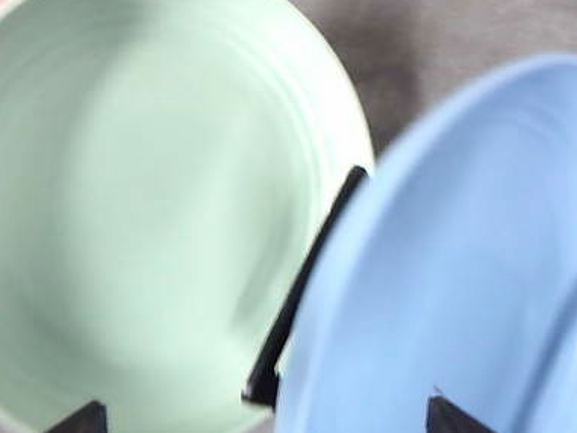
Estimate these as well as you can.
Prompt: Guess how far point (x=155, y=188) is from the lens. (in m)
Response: The depth is 0.285 meters.

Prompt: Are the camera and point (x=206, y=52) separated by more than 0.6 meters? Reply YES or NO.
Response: NO.

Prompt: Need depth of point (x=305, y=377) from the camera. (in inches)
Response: Depth: 6.6 inches.

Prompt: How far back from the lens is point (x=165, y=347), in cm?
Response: Somewhere near 29.4 centimeters.

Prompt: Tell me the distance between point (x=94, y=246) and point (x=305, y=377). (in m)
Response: It's about 0.138 meters.

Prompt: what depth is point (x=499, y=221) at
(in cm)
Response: 24.4 centimeters, roughly.

